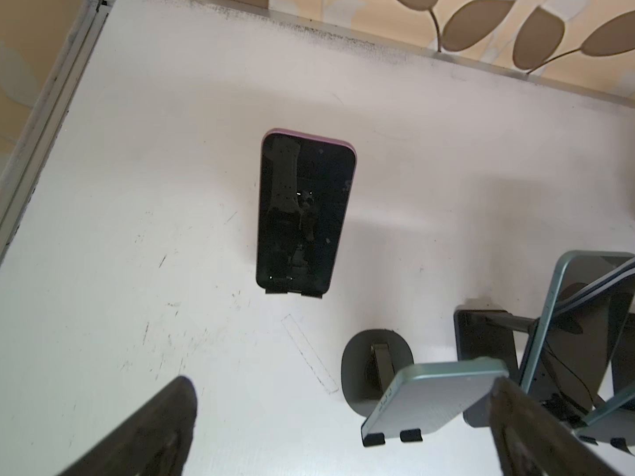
Input: Is there more horizontal room between the green phone at 433,397 and the right edge of the photo than between it and the left edge? Return JSON.
Output: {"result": "no"}
Input: If I poke the green phone at 433,397 on its right side, will it slide toward the centre of the photo? Return JSON.
Output: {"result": "yes"}
Input: When handing tools across in bottom-to-top image order, which of the green phone at 433,397 or the purple phone at 305,210 passes over first? Return JSON.
Output: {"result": "the green phone"}
